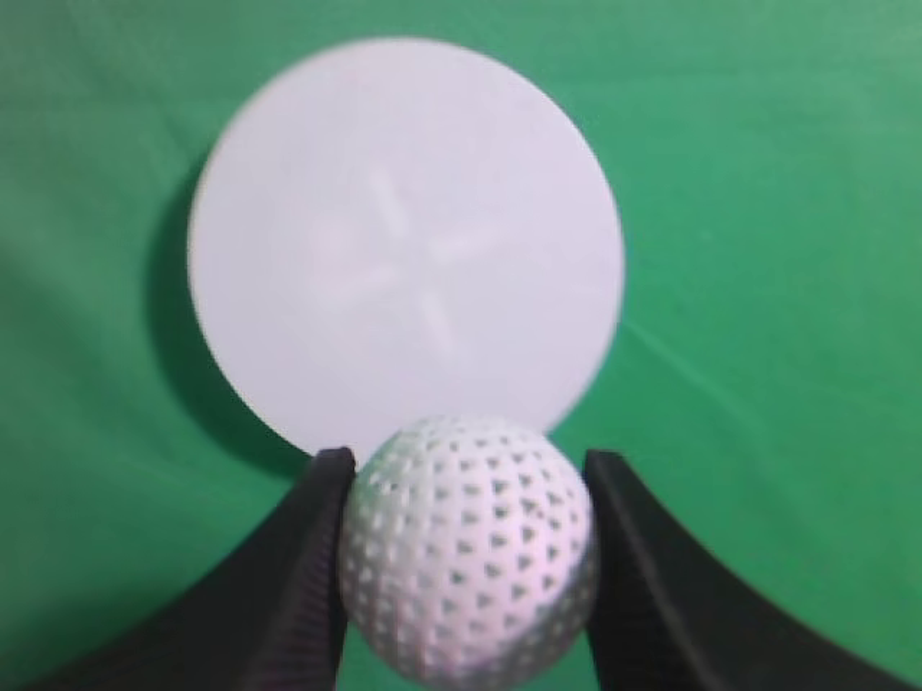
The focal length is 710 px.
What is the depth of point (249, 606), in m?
0.073
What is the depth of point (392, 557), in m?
0.091
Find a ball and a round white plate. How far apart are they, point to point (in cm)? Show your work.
Ball: pixel (468, 547), depth ≈ 8.9 cm
Round white plate: pixel (408, 255), depth ≈ 20.0 cm
Difference in the image plane ≈ 5.0 cm
Depth difference = 20.0 − 8.9 = 11.1 cm
Total distance = √(difference in the image plane² + depth difference²) = √(5.0² + 11.1²) = 12.2 cm
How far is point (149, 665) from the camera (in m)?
0.061
